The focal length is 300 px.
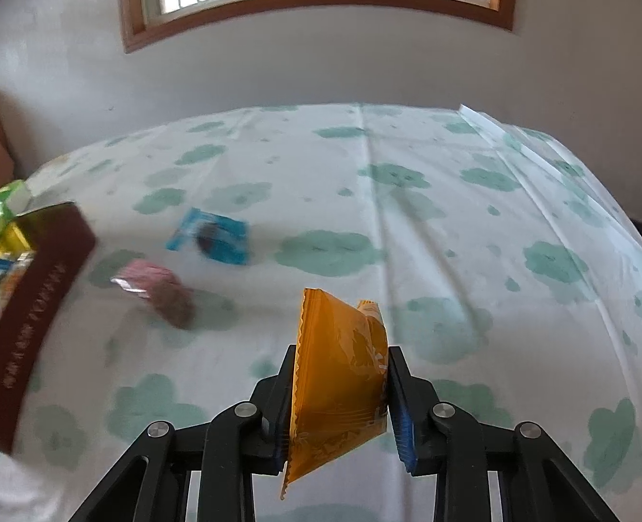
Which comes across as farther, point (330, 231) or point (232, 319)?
point (330, 231)

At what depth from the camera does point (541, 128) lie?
0.887 metres

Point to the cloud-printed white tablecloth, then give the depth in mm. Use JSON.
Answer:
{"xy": [436, 220], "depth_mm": 220}

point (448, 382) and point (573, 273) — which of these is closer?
point (448, 382)

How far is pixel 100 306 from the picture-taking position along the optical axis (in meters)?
0.180

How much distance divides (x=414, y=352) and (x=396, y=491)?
74mm

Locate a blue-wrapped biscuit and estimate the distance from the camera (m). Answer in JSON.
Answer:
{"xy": [212, 236], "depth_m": 0.189}

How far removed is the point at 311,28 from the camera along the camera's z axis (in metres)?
0.802

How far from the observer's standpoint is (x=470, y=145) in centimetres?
32.6

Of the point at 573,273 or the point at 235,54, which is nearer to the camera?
the point at 573,273

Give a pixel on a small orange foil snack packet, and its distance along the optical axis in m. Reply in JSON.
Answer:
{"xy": [338, 374], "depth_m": 0.084}

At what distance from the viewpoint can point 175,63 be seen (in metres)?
0.903

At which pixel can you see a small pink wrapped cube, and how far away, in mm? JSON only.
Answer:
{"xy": [159, 291], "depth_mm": 146}

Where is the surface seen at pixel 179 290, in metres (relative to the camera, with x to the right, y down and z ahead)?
(-0.083, 0.016, 0.158)

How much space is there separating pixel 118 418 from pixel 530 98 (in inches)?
54.50

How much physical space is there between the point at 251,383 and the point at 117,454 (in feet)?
0.311

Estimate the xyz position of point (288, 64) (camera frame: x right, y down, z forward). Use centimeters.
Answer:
(-13.1, -72.2, 91.0)

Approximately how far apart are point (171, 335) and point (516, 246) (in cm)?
25.6

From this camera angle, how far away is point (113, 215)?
0.263m

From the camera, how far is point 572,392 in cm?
11.3

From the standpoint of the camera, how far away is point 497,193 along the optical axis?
24.8 centimetres
